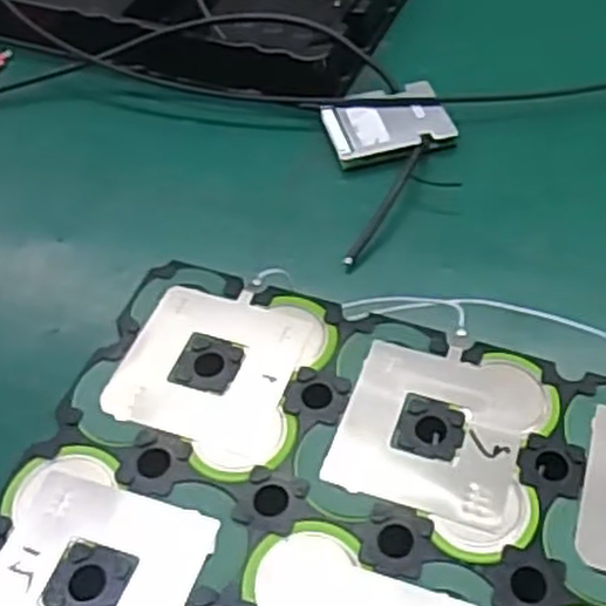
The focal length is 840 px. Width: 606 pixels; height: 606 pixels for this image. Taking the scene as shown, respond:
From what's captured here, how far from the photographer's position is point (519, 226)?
0.494 meters

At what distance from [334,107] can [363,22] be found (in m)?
0.093

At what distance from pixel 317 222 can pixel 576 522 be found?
324 mm

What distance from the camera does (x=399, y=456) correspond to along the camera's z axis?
0.765 ft

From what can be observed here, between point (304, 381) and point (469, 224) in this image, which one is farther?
point (469, 224)

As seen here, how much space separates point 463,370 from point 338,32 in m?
0.385

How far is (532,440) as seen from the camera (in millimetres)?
234

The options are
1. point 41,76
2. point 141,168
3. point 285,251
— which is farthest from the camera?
point 41,76

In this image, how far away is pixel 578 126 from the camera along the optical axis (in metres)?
0.532

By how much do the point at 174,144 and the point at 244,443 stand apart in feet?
1.212

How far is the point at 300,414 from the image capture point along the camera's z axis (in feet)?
0.795

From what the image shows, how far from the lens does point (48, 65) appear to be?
2.097 feet

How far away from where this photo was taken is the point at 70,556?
0.715ft

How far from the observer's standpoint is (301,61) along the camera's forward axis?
564mm

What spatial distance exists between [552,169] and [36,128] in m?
0.346

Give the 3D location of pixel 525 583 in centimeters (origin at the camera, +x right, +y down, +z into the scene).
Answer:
(5.6, 6.9, 20.9)

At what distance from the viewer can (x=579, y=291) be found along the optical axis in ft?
1.505

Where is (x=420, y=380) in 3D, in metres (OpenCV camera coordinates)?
(0.035, 0.023, 0.249)

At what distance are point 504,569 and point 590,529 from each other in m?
0.026

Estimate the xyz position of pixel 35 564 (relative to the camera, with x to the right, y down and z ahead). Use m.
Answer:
(-0.066, 0.065, 0.218)

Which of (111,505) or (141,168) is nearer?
(111,505)

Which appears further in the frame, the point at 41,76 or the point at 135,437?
the point at 41,76

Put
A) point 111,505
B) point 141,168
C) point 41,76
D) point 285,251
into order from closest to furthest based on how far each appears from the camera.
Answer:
point 111,505, point 285,251, point 141,168, point 41,76
